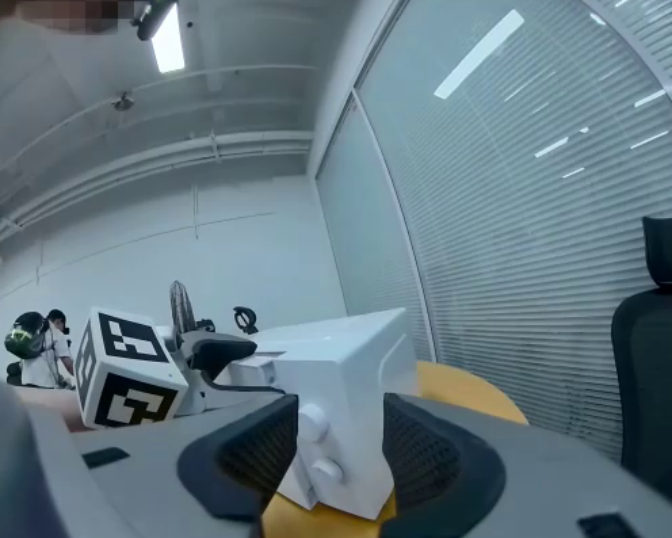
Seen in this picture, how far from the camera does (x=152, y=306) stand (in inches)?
64.21

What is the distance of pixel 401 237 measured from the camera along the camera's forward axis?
1.057 meters

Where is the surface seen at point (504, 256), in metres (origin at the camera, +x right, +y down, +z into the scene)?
(0.564, -0.053, 0.575)

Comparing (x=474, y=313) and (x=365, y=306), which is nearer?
(x=474, y=313)

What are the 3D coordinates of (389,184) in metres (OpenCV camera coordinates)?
(0.286, -0.457, 1.062)

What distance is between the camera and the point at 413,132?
843 millimetres

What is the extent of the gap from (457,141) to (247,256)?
6.440 feet

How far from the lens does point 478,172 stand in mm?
612

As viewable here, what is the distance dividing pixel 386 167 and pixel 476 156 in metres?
0.532

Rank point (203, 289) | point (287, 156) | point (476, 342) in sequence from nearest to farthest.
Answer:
point (476, 342) → point (203, 289) → point (287, 156)

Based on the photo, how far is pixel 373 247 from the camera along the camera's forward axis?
1338 mm

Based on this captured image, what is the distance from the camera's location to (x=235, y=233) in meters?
2.046

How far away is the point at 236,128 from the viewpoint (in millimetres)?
2065

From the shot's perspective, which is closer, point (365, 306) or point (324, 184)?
point (365, 306)

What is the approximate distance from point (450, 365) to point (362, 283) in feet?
2.854

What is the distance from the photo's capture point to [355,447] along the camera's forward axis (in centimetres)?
16.5

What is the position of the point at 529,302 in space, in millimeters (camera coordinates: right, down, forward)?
(616, 93, 502)

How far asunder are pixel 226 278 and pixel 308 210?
45.08 inches

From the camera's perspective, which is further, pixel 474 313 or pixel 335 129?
pixel 335 129

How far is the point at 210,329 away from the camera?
127.8cm

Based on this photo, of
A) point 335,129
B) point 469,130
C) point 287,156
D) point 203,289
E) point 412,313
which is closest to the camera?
point 469,130

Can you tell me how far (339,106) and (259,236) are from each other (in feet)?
4.677

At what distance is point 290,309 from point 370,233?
113.8 centimetres
